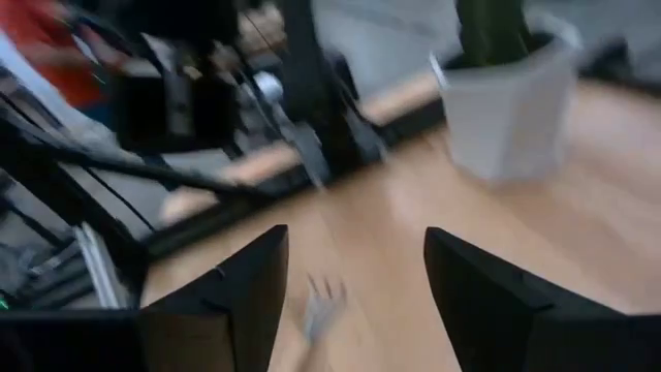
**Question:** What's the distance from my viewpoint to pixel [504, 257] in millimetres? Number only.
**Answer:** 321

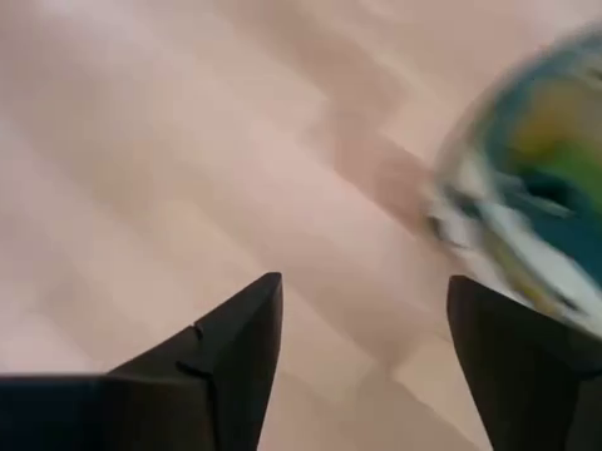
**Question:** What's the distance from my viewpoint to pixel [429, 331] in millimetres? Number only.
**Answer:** 295

